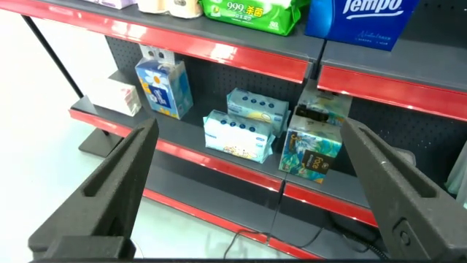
Operator: If this photo were flipped vertically, which side would the blue box seen at 163,77 be on, left or right?
Options: left | right
Robot: left
Operator: Suppose this photo were printed on window glass so it reads correctly from indoors. Seen from outdoors, is the blue pack seen at 363,23 to the right or left of the green tissue pack seen at 270,15?
Options: left | right
Robot: left
